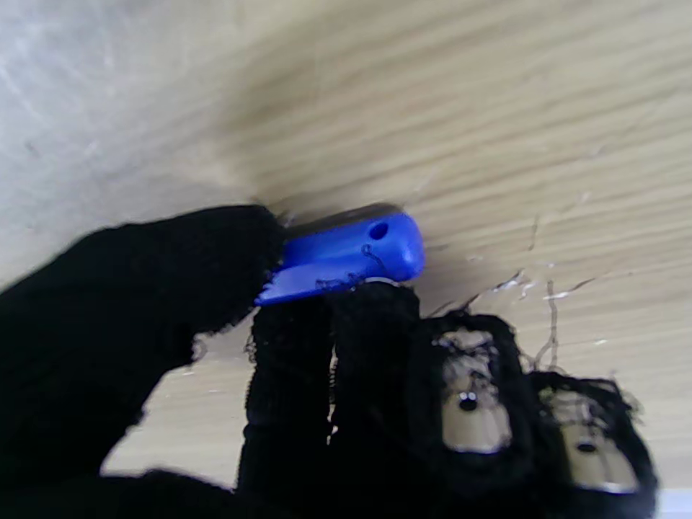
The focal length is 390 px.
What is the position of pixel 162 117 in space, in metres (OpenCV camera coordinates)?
(-0.032, -0.025, 0.072)

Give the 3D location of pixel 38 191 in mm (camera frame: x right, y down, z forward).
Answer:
(-66, -14, 90)

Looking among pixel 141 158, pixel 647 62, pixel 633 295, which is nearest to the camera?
pixel 647 62

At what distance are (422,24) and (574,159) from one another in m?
0.038

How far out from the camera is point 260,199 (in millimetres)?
86

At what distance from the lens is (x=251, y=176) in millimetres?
81

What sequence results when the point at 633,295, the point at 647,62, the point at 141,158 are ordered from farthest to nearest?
the point at 633,295, the point at 141,158, the point at 647,62

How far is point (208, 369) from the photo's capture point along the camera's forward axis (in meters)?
0.164

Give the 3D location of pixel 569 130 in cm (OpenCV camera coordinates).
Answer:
(3.9, -2.2, 6.6)

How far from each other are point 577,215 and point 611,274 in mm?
27

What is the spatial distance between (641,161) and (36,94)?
108 mm

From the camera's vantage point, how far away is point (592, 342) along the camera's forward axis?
12.5cm

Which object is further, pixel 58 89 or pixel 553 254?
pixel 553 254

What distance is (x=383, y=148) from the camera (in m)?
0.073

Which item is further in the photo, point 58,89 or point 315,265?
point 315,265

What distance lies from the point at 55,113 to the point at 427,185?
68mm

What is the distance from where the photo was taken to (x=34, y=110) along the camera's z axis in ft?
0.241

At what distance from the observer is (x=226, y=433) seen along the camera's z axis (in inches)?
9.82

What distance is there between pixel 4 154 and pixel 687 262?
152 millimetres

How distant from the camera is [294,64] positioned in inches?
2.46

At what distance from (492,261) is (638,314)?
0.054 m

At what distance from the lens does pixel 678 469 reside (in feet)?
0.924

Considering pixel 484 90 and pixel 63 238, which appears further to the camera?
pixel 63 238
